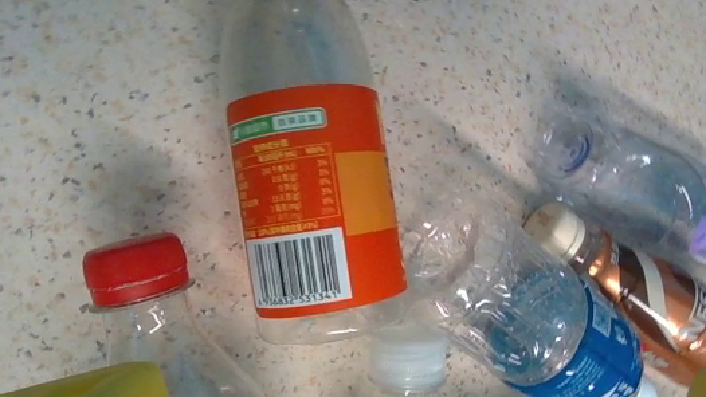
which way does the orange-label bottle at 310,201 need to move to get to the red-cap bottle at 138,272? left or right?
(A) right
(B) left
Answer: B
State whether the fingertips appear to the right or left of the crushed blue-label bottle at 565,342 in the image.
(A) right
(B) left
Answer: B
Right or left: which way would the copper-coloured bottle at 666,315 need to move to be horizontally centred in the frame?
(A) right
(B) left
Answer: B
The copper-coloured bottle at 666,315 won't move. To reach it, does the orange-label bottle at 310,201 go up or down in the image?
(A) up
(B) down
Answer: B
